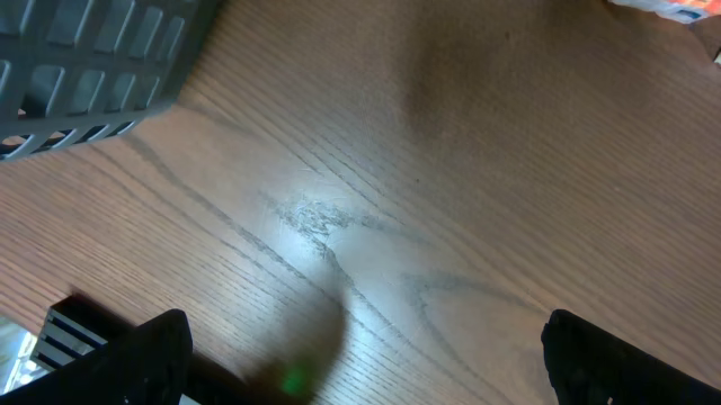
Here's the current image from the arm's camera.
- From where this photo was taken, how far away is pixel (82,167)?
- Depth: 28.0 cm.
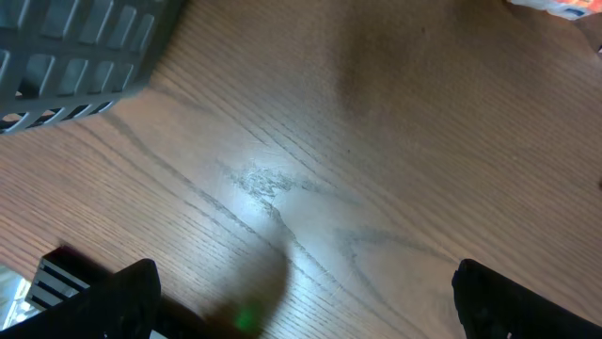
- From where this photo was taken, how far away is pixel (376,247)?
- Depth: 27.0 cm.
